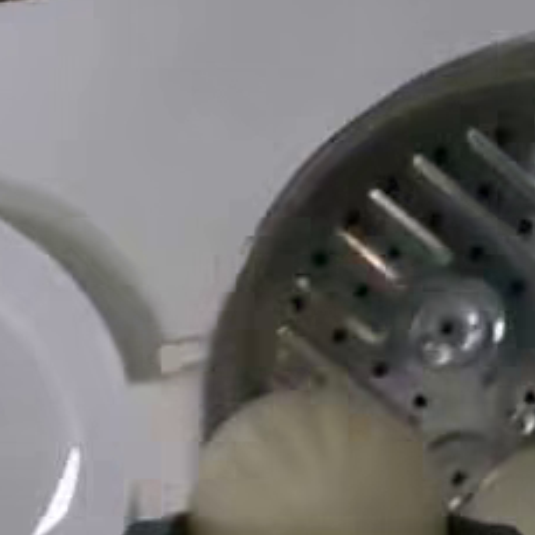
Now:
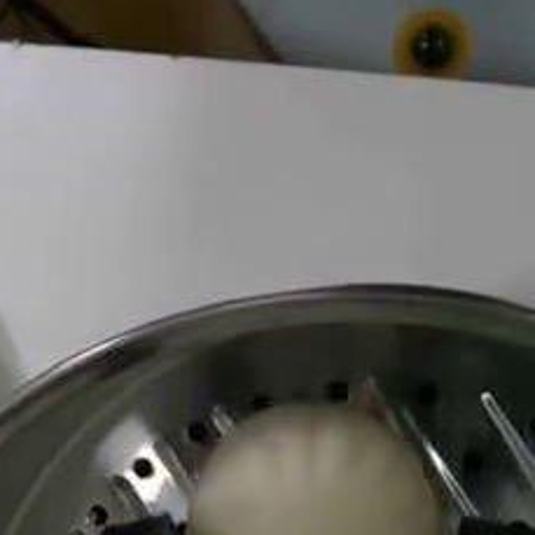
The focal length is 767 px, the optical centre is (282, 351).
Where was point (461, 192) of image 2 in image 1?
[438, 11]
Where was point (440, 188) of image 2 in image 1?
[421, 12]
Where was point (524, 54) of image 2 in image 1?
out of view
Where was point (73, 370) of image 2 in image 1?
[325, 161]
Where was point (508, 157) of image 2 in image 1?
out of view
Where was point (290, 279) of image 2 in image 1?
[326, 121]
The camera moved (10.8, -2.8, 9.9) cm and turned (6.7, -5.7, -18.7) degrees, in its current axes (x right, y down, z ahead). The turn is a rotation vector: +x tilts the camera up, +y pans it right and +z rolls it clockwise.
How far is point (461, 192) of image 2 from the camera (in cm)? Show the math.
Match in image 1: (438, 11)
Lens distortion: small
With the camera's turn undone = (438, 11) rotated by (-6.7, 5.7, 18.7) degrees = (597, 182)
Parallax in x = 597 - 461 = 136 px
Pixels from centre = 597 - 282 = 315 px
Depth = (focal length · move right - pixels from centre · move ahead) / parallax = (767 · 10.8 - 315 · 9.9) / 136 = (8283.6 - 3118.5) / 136 = 5165.1 / 136 = 38.0 cm
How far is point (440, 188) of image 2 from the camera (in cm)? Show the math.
Match in image 1: (421, 12)
Lens distortion: small
With the camera's turn undone = (421, 12) rotated by (-6.7, 5.7, 18.7) degrees = (580, 178)
Parallax in x = 580 - 440 = 140 px
Pixels from centre = 580 - 282 = 298 px
Depth = (focal length · move right - pixels from centre · move ahead) / parallax = (767 · 10.8 - 298 · 9.9) / 140 = (8283.6 - 2950.2) / 140 = 5333.4 / 140 = 38.1 cm
